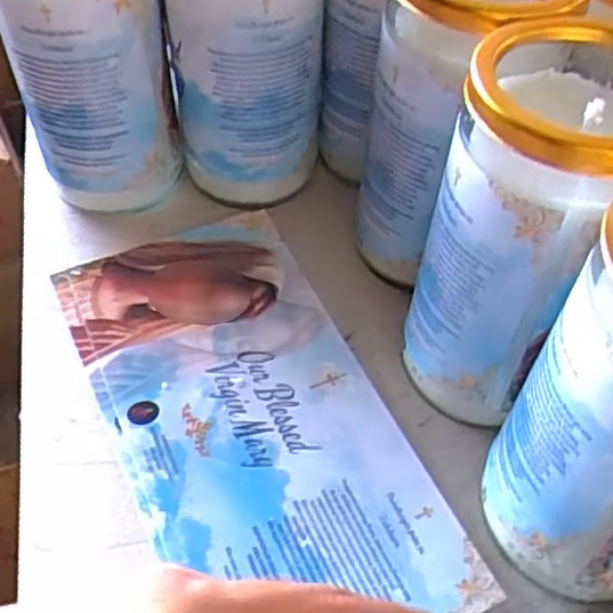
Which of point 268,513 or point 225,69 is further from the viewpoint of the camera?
point 225,69

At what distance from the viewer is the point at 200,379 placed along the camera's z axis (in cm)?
30.4

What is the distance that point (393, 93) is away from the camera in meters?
0.267

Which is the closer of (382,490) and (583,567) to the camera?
(583,567)

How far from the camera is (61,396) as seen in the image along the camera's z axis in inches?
11.82

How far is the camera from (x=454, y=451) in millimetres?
293

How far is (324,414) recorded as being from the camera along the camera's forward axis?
0.297 metres

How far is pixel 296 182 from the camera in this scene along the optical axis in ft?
1.199

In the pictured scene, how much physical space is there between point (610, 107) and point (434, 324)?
0.310 ft

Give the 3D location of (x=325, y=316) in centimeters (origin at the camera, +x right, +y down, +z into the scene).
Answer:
(0.9, 0.5, 32.9)

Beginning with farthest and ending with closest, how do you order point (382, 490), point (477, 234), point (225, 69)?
point (225, 69)
point (382, 490)
point (477, 234)

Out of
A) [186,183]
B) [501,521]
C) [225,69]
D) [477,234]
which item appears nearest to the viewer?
[477,234]

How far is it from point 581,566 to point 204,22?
240 millimetres

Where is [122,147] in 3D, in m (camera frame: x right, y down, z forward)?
(-0.084, -0.073, 0.335)

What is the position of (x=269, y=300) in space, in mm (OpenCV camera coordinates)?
(-17, -3, 335)

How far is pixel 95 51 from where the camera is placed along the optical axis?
0.967 ft

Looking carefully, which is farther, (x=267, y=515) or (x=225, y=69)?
(x=225, y=69)

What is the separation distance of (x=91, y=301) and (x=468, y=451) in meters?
0.175

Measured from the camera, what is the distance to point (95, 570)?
0.258 meters

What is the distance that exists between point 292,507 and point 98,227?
18.2cm

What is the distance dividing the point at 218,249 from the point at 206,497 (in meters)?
0.127

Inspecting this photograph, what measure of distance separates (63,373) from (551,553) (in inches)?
7.92

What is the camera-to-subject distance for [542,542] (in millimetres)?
236
